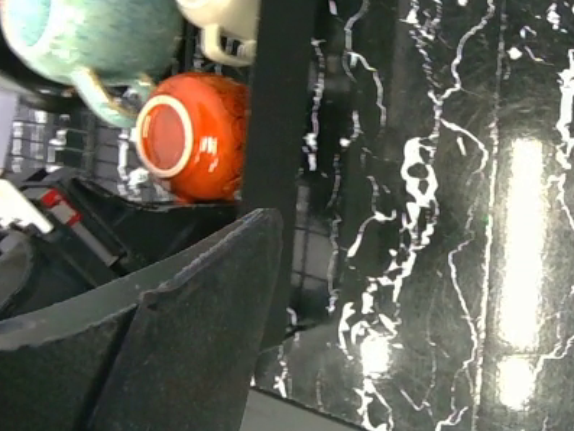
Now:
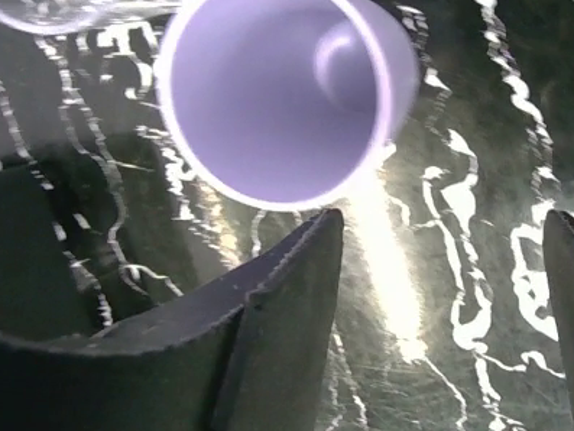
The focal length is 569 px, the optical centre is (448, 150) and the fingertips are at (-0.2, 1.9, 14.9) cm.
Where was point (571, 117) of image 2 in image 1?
out of view
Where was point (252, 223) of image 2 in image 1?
[461, 37]
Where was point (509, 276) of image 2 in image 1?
out of view
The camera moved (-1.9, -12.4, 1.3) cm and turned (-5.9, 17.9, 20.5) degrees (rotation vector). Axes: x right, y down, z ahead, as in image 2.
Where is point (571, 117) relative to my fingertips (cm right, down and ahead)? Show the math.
Same point in image 1: out of view, so can't triangulate
Estimated depth ≈ 27.4 cm
Right of the camera = (x - centre x) × depth / focal length = (571 - 448) × 27.4 / 569 = 5.9 cm
Down from the camera = (y - centre y) × depth / focal length = (117 - 150) × 27.4 / 569 = -1.6 cm
Offset = (right, down, depth) - fingertips = (5.9, -1.6, 27.4) - (-0.2, 1.9, 14.9) = (6.1, -3.5, 12.5) cm
Between the fingers? no
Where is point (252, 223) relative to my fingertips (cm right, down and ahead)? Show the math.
Same point in image 1: (461, 37)
Lens distortion: small
With the camera's turn undone = (461, 37) rotated by (5.9, -17.9, -20.5) degrees = (224, 4)
Disparity in y = 4 - 223 = -219 px
Pixels from centre = 4 - 150 = -146 px
Depth = (focal length × move down - pixels from centre × move ahead) / disparity = (569 × (-12.4) - (-146) × 1.3) / (-219) = (-7055.6 - (-189.8)) / (-219) = -6865.8 / (-219) = 31.4 cm
Right of the camera = (x - centre x) × depth / focal length = (252 - 448) × 31.4 / 569 = -10.8 cm
Down from the camera = (y - centre y) × depth / focal length = (223 - 150) × 31.4 / 569 = 4.0 cm
Offset = (right, down, depth) - fingertips = (-10.8, 4.0, 31.4) - (-0.2, 1.9, 14.9) = (-10.6, 2.1, 16.5) cm
Between the fingers? no
